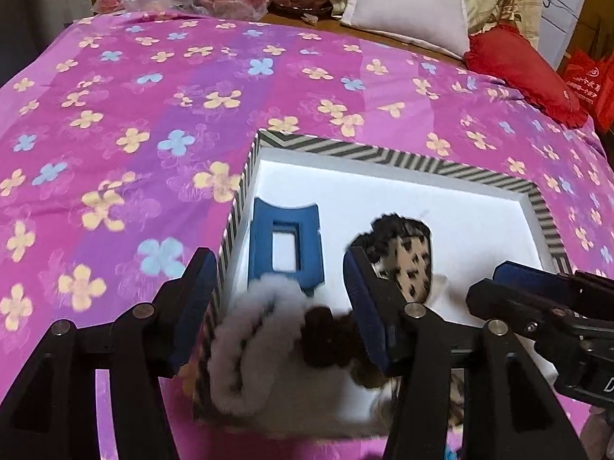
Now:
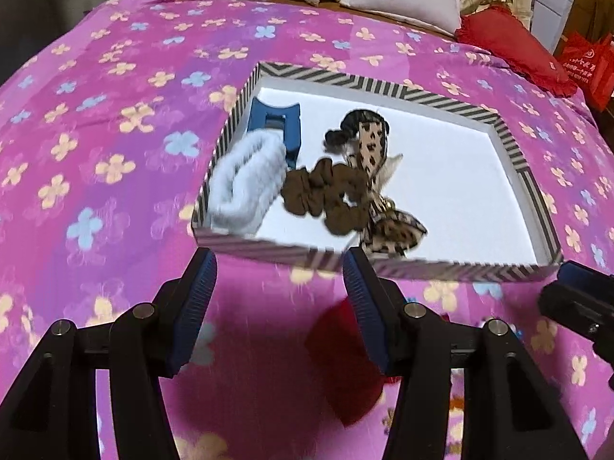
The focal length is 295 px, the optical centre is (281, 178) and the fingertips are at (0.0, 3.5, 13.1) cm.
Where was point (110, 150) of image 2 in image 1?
[73, 256]
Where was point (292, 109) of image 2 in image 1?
[308, 212]
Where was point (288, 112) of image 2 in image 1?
[302, 217]
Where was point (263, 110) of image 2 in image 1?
[269, 215]
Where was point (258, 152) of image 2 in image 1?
[271, 316]
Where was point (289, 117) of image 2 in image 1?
[305, 224]
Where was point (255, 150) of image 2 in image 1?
[267, 313]
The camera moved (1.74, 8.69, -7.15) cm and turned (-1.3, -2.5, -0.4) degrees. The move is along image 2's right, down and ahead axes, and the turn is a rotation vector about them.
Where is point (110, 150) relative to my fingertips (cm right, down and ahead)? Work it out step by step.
In image 1: (73, 256)
Lens distortion: too large to triangulate
Estimated depth ≈ 27.0 cm
Right of the camera ≈ -17.7 cm
Down from the camera ≈ -2.9 cm
From the fingertips = (right, down, depth) - fingertips = (-17.7, -2.9, 27.0) - (0.0, 3.5, 13.1) = (-17.7, -6.4, 13.9) cm
Between the fingers? no
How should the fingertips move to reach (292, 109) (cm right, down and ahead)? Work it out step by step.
In image 1: (308, 212)
Lens distortion: small
With the camera's turn undone = (308, 212) rotated by (1.3, 2.5, 0.4) degrees = (321, 206)
Disparity in y = 206 - 109 = 97 px
Pixels from centre = 206 - 178 = 28 px
Depth = (focal length × move down - pixels from centre × move ahead) / disparity = (295 × 8.69 - 28 × (-7.15)) / 97 = (2563.55 - (-200.2)) / 97 = 2763.75 / 97 = 28.5 cm
Right of the camera ≈ 1.2 cm
Down from the camera ≈ -6.8 cm
From the fingertips = (right, down, depth) - fingertips = (1.2, -6.8, 28.5) - (0.0, 3.5, 13.1) = (1.2, -10.3, 15.4) cm
Between the fingers? no
